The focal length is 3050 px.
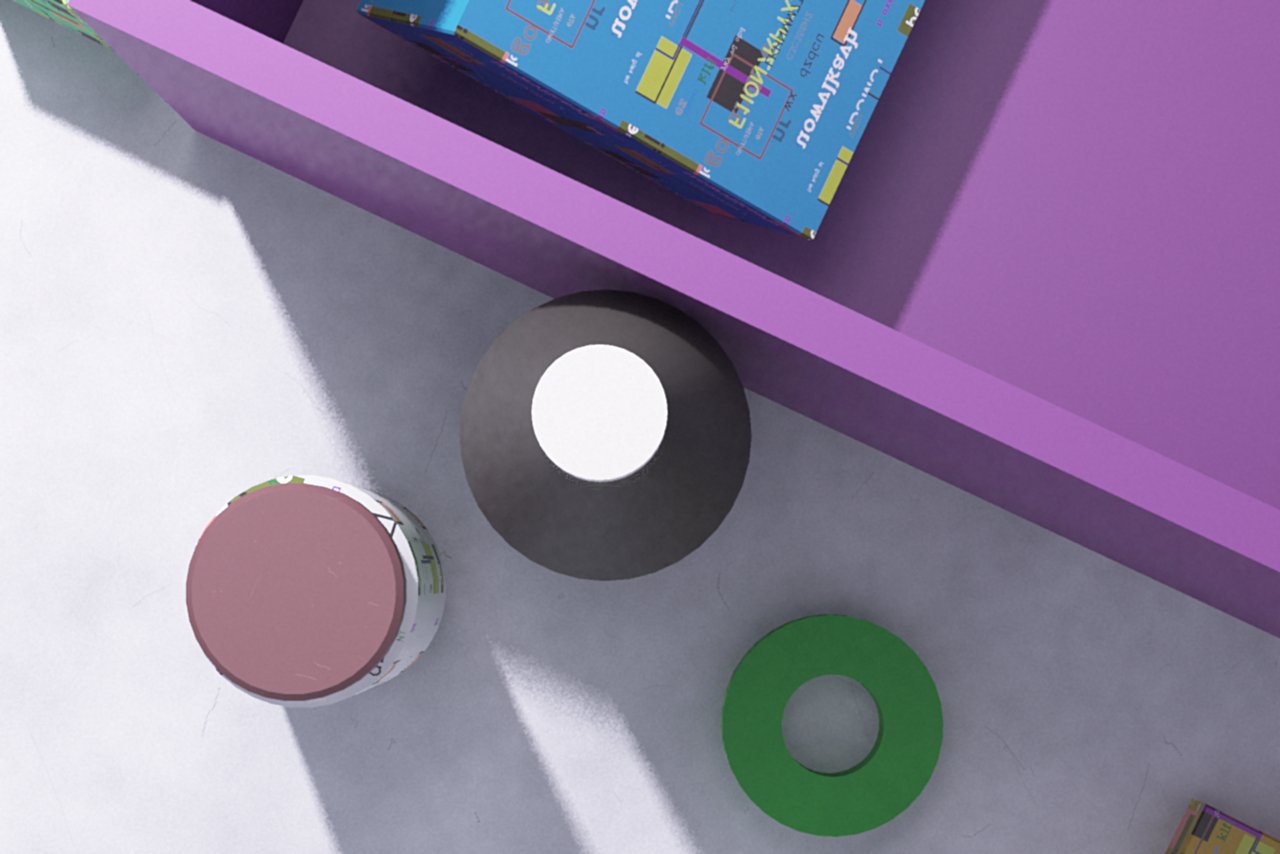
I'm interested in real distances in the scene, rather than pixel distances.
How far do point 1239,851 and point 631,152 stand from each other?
287 millimetres

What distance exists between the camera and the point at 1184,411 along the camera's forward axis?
976 mm

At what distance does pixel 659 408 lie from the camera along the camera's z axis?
0.678m

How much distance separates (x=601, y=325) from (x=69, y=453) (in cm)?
27.6

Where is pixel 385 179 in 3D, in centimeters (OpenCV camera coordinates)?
(-7.0, -6.8, 83.5)

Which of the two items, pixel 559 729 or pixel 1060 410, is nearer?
pixel 1060 410

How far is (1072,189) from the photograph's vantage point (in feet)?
3.214

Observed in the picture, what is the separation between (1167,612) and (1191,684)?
24 mm

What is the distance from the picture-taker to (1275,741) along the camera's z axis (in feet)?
3.197

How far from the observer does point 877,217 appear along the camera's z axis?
97.9 cm

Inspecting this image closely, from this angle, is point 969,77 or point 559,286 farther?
point 969,77

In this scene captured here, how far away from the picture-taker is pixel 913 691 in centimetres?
95.6

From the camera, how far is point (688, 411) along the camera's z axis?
0.755 m

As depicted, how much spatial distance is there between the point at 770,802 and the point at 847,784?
0.025 meters

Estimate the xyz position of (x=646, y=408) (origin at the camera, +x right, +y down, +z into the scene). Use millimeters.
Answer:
(1, -4, 678)

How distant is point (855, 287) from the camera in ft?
3.210
